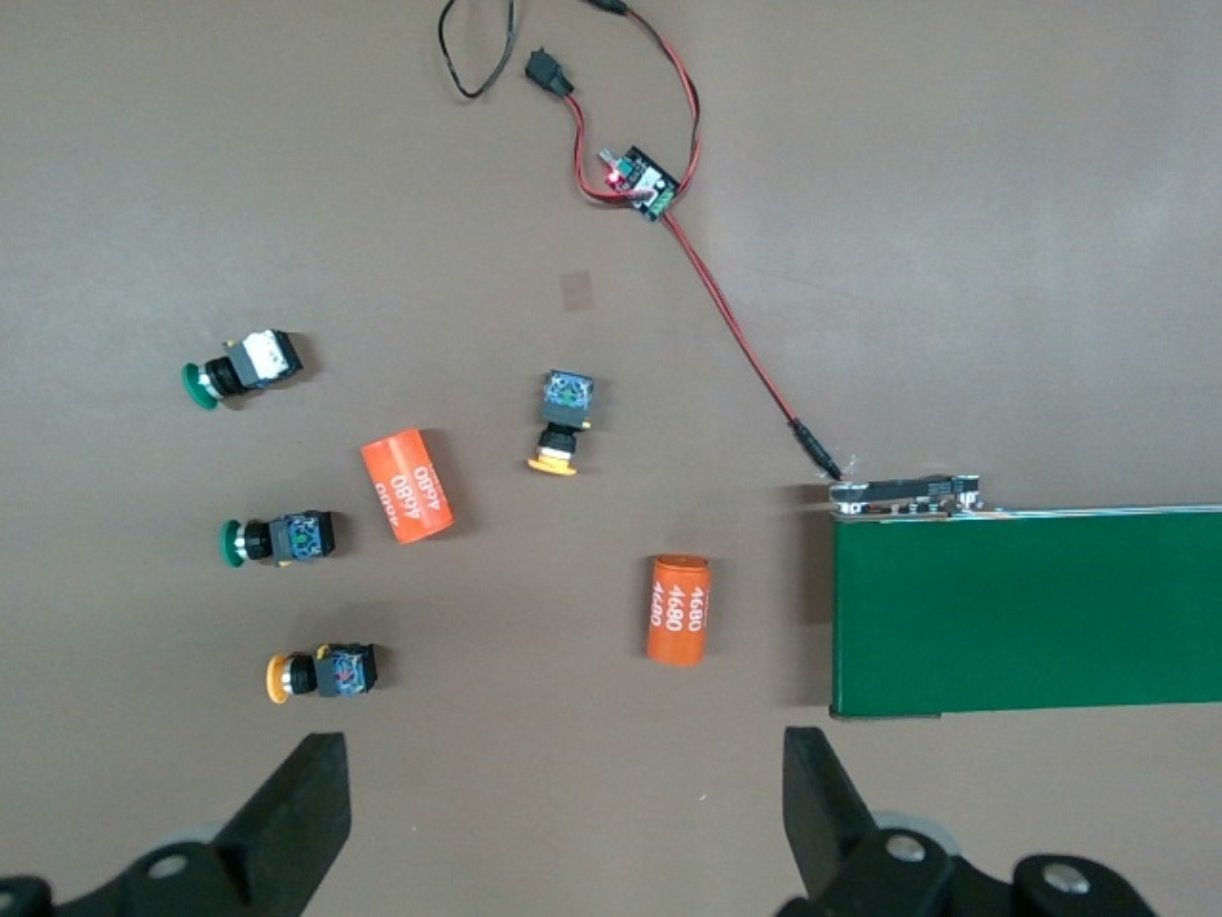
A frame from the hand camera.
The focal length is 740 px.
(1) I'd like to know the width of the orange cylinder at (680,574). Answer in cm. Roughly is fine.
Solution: roughly 4 cm
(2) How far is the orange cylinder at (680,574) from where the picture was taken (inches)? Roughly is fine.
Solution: I'd say 22 in.
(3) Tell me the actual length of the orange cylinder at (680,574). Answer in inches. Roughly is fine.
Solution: 3 in.
